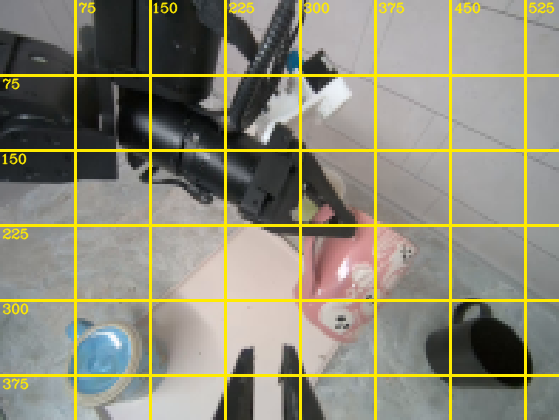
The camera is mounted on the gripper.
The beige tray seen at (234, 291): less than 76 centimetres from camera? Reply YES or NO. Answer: YES
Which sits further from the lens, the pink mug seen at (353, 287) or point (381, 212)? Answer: Between point (381, 212) and the pink mug seen at (353, 287), the more distant from the lens is point (381, 212).
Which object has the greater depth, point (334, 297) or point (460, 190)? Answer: Between point (334, 297) and point (460, 190), the greater distance from the camera belongs to point (460, 190).
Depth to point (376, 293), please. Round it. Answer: Point (376, 293) lies at roughly 23 centimetres from the camera.
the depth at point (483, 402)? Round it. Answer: The camera sees point (483, 402) at a depth of 36 centimetres.
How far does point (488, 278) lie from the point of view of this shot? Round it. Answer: The range from the camera to point (488, 278) is 49 centimetres.
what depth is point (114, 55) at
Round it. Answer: The camera sees point (114, 55) at a depth of 14 centimetres.
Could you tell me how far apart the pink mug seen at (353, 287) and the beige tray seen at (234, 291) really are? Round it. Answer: From the pink mug seen at (353, 287) to the beige tray seen at (234, 291) it is 26 centimetres.
